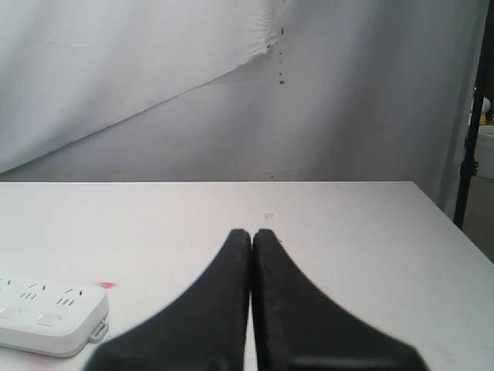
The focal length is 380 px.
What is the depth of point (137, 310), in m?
0.408
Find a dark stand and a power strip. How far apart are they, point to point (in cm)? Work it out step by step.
Dark stand: at (473, 126), depth ≈ 77.9 cm
Power strip: at (49, 313), depth ≈ 36.2 cm
Difference across the image ≈ 68.3 cm
Depth difference = 77.9 − 36.2 = 41.7 cm
Distance = √(difference across the image² + depth difference²) = √(68.3² + 41.7²) = 80.0 cm
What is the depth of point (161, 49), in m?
0.824
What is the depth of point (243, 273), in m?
0.089
